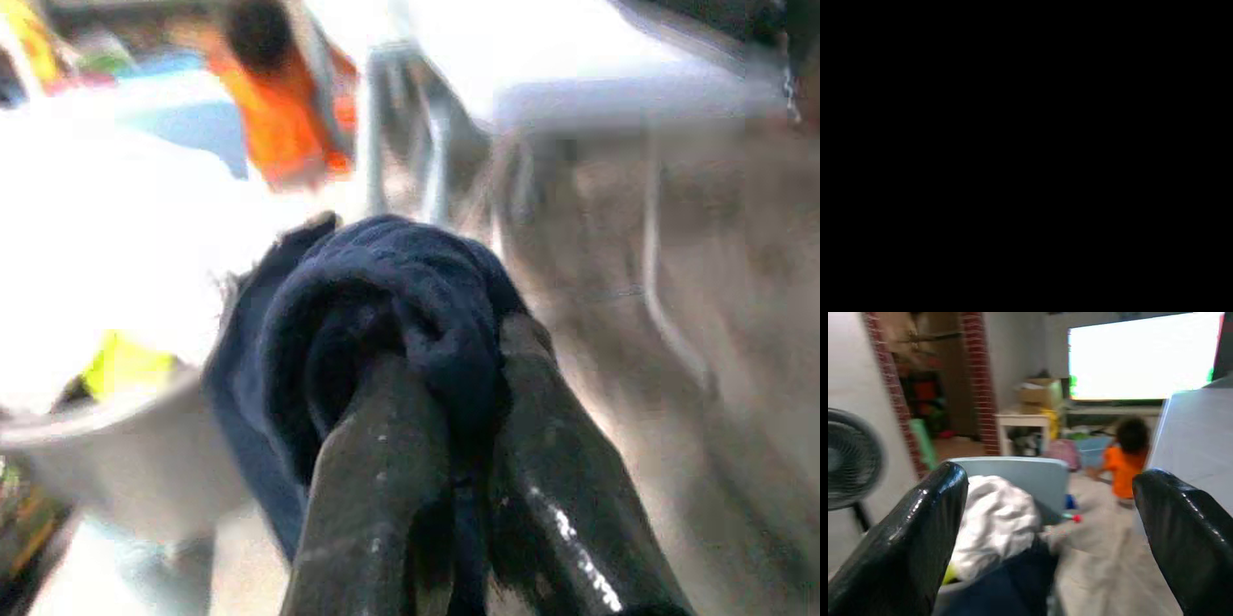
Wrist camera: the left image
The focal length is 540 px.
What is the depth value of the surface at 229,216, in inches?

The surface at 229,216 is at a depth of 16.6 inches.

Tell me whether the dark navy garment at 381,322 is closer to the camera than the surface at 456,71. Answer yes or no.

Yes.

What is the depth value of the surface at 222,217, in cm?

From the viewpoint of this photo, the surface at 222,217 is 41.9 centimetres away.

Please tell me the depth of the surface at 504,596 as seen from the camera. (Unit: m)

The range from the camera to the surface at 504,596 is 0.064 metres.

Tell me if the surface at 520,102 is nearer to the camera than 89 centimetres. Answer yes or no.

Yes.

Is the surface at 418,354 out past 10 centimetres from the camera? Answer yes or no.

No.

